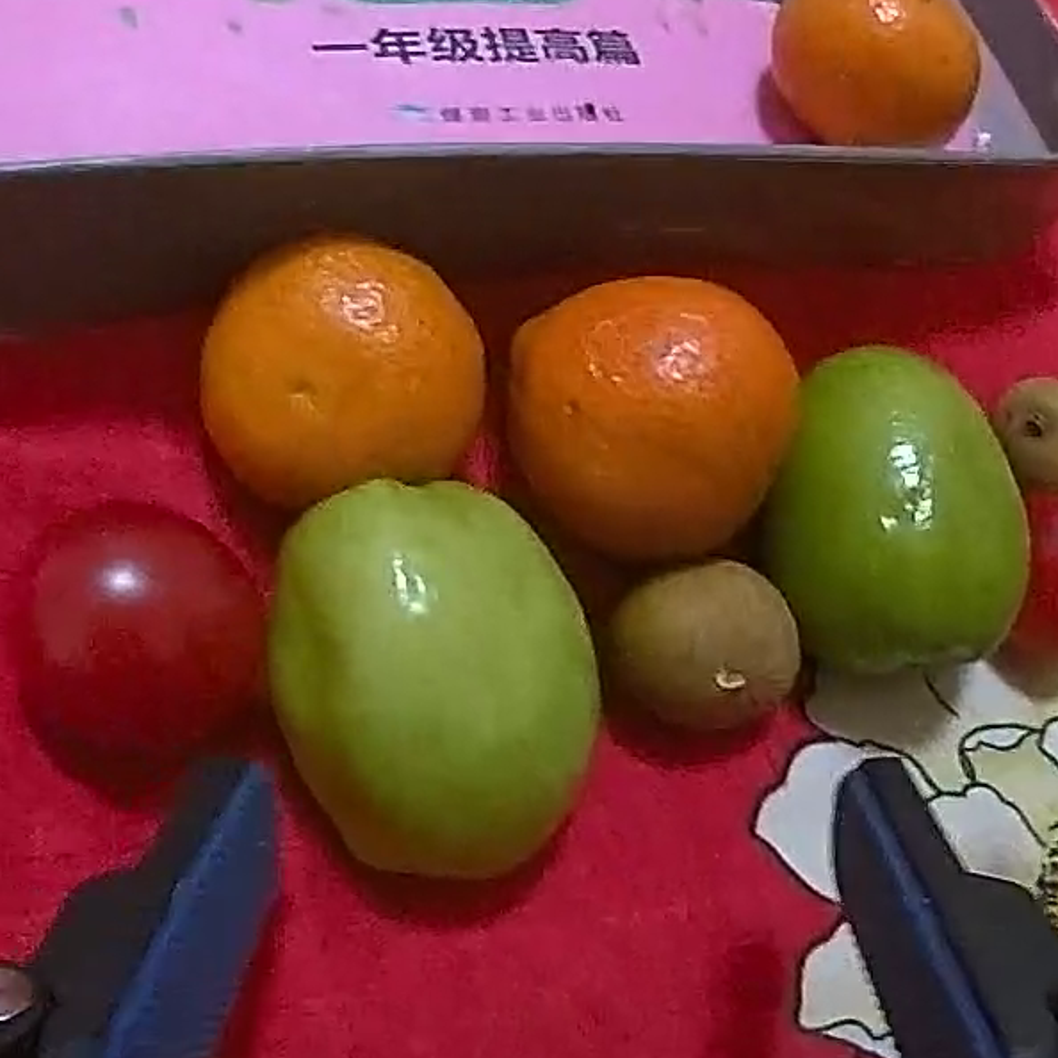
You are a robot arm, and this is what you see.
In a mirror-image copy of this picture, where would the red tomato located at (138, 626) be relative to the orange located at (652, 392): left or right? right
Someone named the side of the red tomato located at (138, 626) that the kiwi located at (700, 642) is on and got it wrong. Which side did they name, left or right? left
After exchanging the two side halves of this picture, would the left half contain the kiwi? yes
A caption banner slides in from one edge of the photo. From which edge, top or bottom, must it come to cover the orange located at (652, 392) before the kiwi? top
